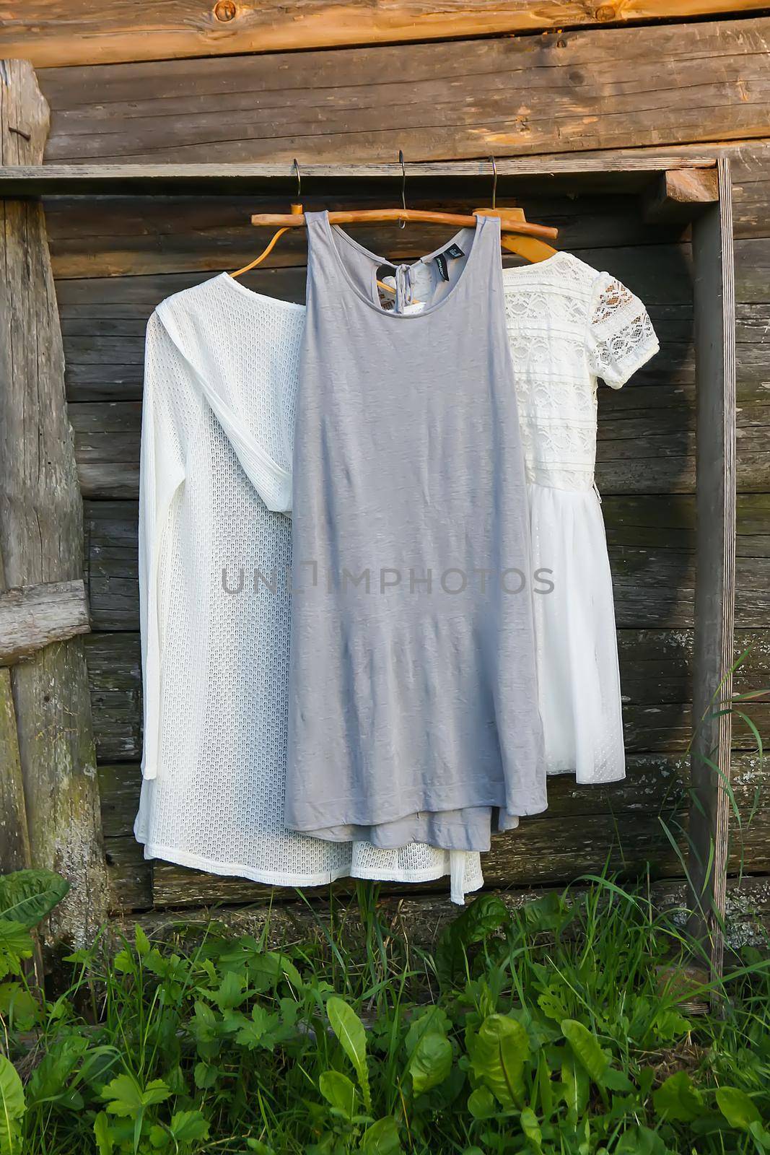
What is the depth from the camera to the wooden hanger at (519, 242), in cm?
175.3
